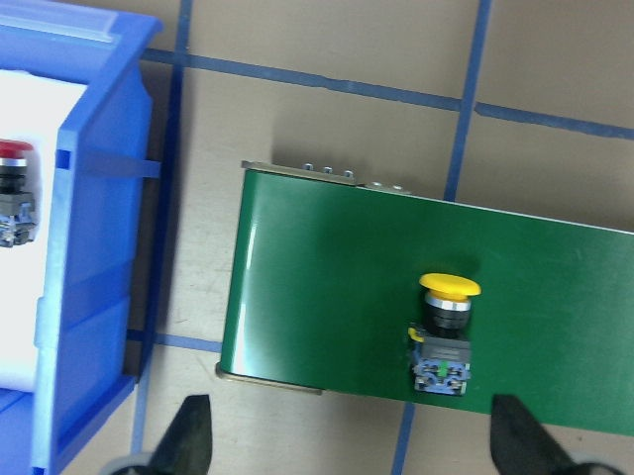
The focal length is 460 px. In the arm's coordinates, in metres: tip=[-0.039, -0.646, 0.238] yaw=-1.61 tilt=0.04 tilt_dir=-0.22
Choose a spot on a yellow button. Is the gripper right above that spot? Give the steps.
Yellow button: at (446, 286)
Going straight down, the gripper lands at: (337, 301)
Error right in the image ≈ 0.074 m
Error up in the image ≈ 0.013 m
Image right, in the arm's axes = (cos(yaw), sin(yaw)) = (cos(-1.61), sin(-1.61)) = (-0.039, -0.999)
Image up, in the arm's axes = (-sin(yaw), cos(yaw)) = (0.999, -0.039)
Move = error right · image right + error up · image up = 0.074 · (-0.039, -0.999) + 0.013 · (0.999, -0.039) = (0.010, -0.074) m
Goal = tip + move = (-0.039, -0.646) + (0.010, -0.074) = (-0.029, -0.720) m
Distance to move = √(0.010² + (-0.074)²) = 0.075 m
Lined up (within 0.02 m)? 0.075 ≥ 0.02, so no
